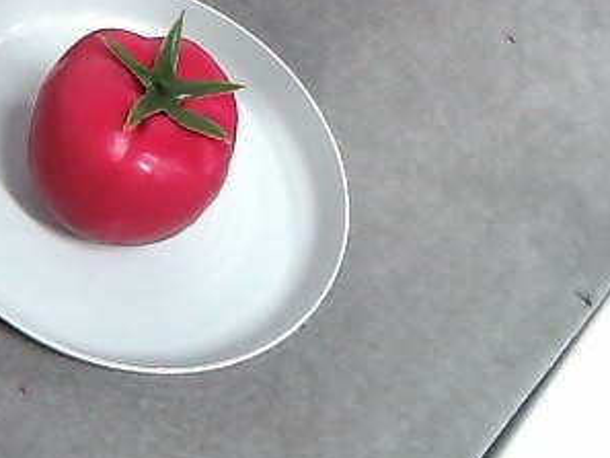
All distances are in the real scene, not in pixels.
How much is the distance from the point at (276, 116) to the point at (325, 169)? ~35 millimeters
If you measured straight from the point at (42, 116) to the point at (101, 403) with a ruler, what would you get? ~107 millimeters
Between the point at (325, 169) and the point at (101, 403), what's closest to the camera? the point at (101, 403)
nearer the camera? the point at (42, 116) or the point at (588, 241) the point at (42, 116)
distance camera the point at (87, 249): ~362 millimeters
